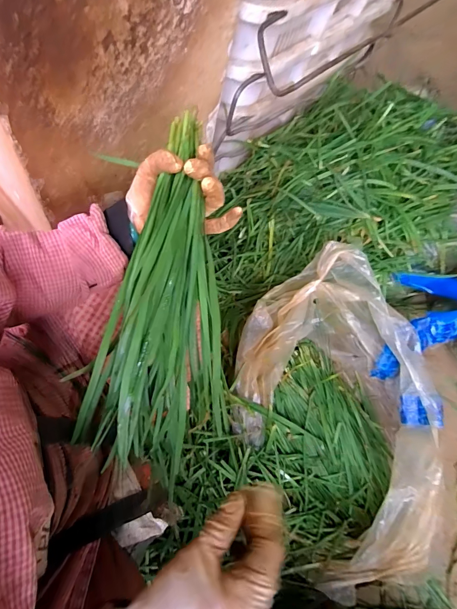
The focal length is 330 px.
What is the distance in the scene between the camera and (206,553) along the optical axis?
0.727 feet

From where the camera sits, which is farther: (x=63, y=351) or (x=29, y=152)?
(x=63, y=351)

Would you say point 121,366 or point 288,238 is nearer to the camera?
point 121,366

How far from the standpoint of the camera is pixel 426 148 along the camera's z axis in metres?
0.819

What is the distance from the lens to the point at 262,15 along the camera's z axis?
0.529m

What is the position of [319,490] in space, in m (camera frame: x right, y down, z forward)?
(0.179, 0.393, 0.703)

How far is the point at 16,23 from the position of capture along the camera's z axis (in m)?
0.281

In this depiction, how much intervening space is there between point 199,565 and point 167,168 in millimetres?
340

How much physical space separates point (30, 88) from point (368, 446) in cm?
85.3

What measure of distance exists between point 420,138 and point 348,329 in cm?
43.0

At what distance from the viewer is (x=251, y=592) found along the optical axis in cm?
20.4

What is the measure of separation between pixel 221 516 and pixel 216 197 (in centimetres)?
28.9

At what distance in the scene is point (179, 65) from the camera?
481 mm

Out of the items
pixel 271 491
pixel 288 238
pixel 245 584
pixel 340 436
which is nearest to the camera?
pixel 245 584

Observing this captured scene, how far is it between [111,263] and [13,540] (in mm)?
262

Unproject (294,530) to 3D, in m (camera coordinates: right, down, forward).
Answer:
(0.123, 0.458, 0.659)

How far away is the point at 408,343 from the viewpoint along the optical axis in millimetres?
763

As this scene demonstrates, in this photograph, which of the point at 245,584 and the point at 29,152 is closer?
the point at 245,584

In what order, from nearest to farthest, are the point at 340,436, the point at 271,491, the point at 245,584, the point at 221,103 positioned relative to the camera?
the point at 245,584 → the point at 271,491 → the point at 221,103 → the point at 340,436

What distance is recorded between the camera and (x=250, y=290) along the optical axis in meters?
0.870

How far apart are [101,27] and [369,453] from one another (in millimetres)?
851

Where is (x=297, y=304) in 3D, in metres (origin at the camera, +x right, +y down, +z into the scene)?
(0.139, 0.010, 0.772)

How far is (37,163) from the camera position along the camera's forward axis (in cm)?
38.2
